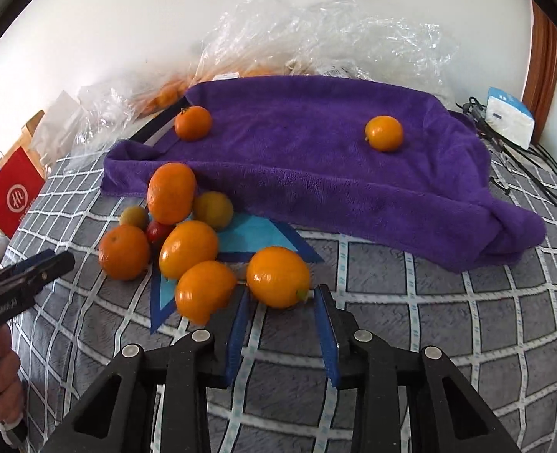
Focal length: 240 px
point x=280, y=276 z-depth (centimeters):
11
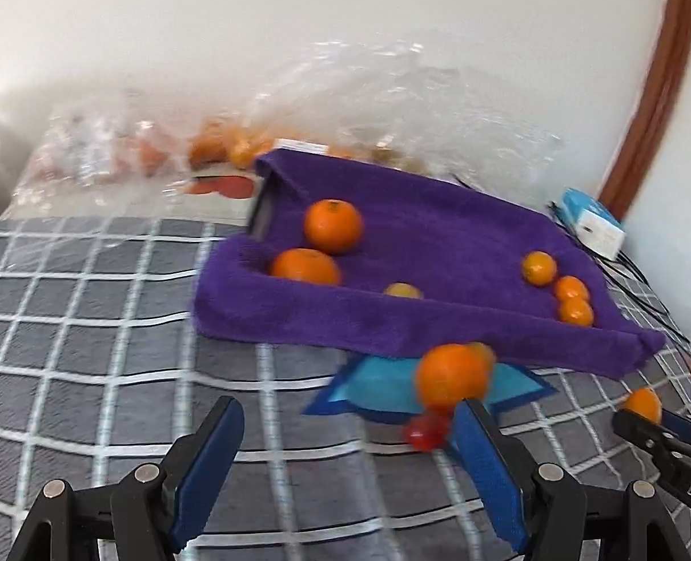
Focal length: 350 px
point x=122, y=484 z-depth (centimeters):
6
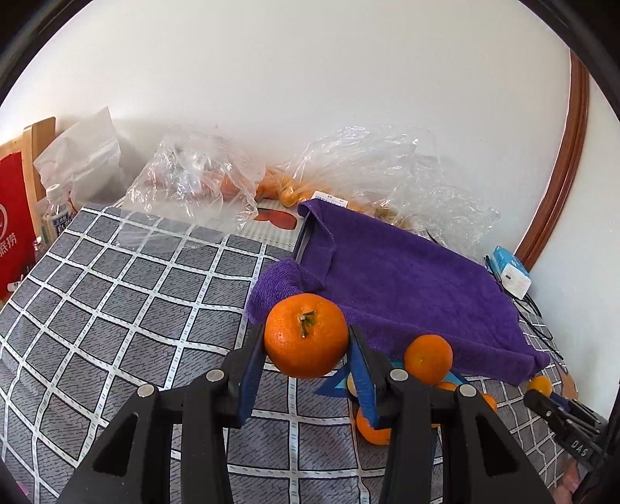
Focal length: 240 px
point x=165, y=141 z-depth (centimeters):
28
